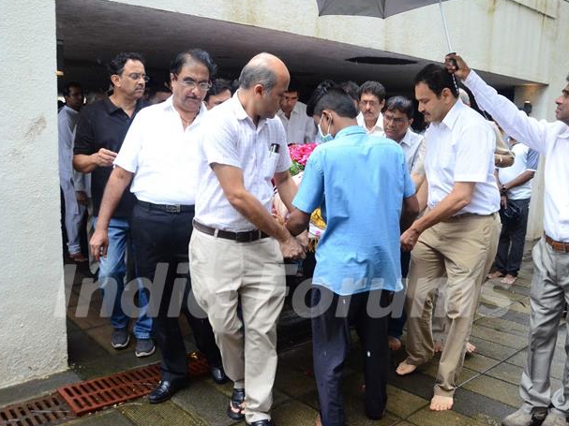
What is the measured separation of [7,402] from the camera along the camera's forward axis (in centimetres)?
326

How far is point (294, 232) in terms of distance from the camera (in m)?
2.95

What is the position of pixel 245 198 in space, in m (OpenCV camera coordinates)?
(-0.21, -0.08, 2.69)

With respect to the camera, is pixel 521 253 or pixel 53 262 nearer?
pixel 53 262

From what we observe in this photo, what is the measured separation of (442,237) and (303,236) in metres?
1.02

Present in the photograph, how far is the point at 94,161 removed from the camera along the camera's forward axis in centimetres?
374

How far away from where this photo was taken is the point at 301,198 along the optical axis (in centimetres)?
287

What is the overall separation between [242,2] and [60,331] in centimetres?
294

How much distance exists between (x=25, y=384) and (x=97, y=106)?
2071 mm

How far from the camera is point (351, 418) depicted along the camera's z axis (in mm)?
3200

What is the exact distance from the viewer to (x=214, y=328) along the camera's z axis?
9.79 feet

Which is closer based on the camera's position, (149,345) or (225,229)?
(225,229)

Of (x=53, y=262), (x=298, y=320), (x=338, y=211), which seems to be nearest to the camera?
(x=338, y=211)

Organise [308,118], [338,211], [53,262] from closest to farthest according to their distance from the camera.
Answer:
[338,211], [53,262], [308,118]

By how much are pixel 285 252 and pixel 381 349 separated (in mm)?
836

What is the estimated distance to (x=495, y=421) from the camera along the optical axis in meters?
3.19

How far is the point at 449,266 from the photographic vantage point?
3.48 meters

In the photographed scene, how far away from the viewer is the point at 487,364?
4.03m

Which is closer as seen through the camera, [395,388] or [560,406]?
[560,406]

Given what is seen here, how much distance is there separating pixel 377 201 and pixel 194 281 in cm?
116

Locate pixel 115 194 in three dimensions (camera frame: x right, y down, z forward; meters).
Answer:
(-1.13, -0.12, 3.41)

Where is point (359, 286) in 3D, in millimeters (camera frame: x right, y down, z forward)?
(421, 416, 2879)

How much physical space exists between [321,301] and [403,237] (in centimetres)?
71
